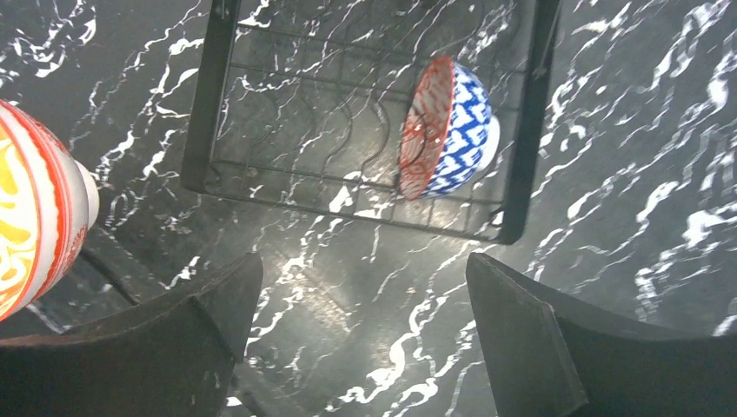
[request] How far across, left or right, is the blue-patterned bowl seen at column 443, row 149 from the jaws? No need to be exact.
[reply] right 6 cm
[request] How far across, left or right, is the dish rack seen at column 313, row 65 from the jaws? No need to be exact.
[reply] left 4 cm
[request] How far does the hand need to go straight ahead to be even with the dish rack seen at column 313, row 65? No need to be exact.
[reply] 27 cm
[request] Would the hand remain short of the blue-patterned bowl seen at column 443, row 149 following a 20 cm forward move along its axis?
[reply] no
